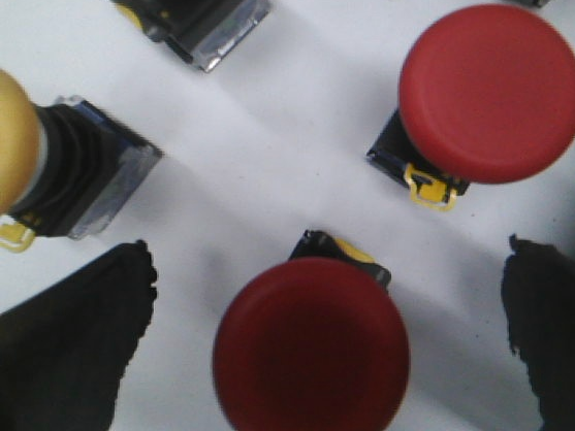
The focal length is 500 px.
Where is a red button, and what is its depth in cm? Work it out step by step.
Location: (491, 88)
Endpoints: (491, 5), (491, 183)
Size in pixels = 183 − 5 = 178 px
True size ≈ 3.7 cm
Depth = focal length × true size / size in pixels = 500 × 3.7 / 178 = 10.4 cm
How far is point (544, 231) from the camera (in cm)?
17.4
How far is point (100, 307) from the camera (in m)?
0.082
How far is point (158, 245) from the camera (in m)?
0.173
